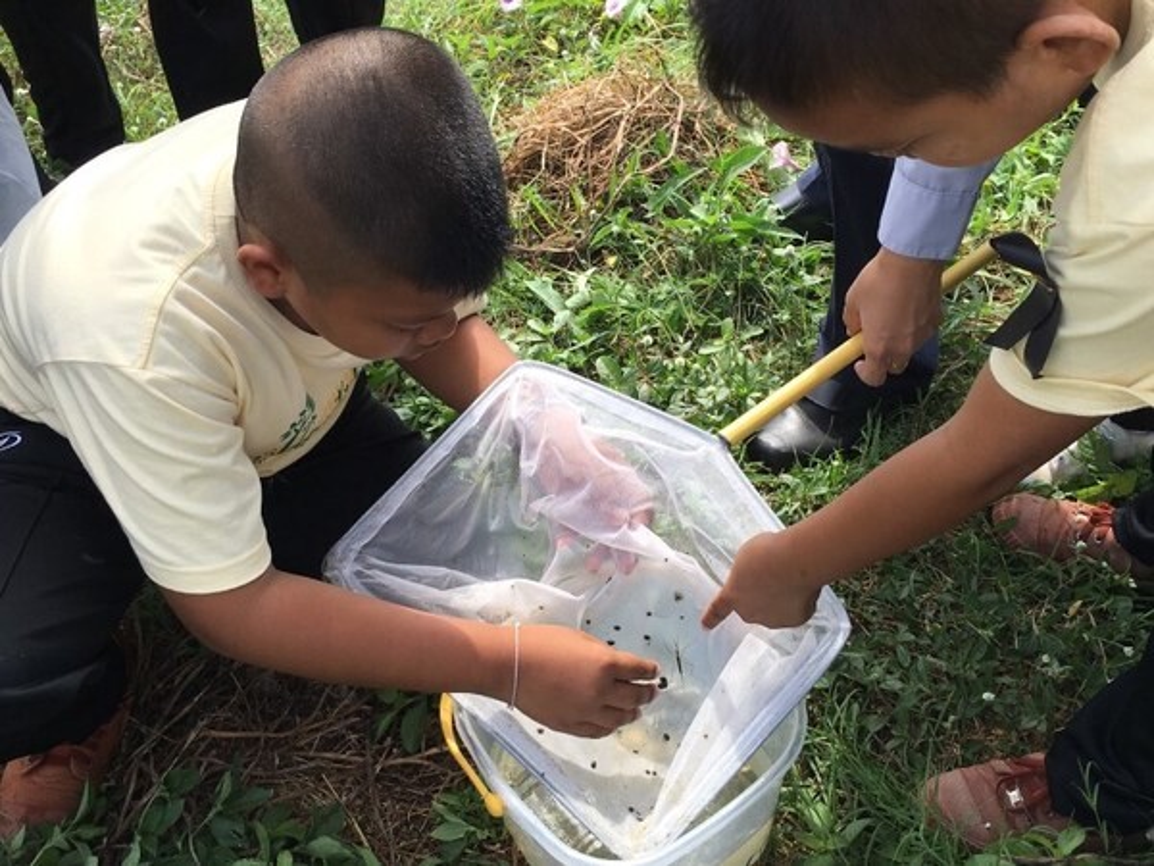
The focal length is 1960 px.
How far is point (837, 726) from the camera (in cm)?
180.9
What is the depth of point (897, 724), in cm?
181.6
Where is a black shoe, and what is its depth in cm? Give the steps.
Location: (804, 435)
Opposite edges: (747, 451), (864, 420)
Apparent size = √((864 − 747)² + (451 − 420)²) = 121 px
True size ≈ 12.6 cm
Distance from the camera = focal length × true size / apparent size = 1960 × 12.6 / 121 = 204.1 cm
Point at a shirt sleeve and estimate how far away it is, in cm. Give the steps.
Location: (929, 208)
Opposite edges: (887, 249), (997, 160)
Apparent size = √((997 − 887)² + (249 − 160)²) = 141 px
True size ≈ 12.5 cm
Distance from the camera = focal length × true size / apparent size = 1960 × 12.5 / 141 = 173.8 cm
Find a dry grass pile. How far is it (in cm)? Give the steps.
Location: (602, 151)
Opposite edges: (514, 204), (699, 91)
Apparent size = √((699 − 514)² + (204 − 91)²) = 217 px
True size ≈ 26.3 cm
Distance from the camera = focal length × true size / apparent size = 1960 × 26.3 / 217 = 237.5 cm
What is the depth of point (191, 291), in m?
1.592
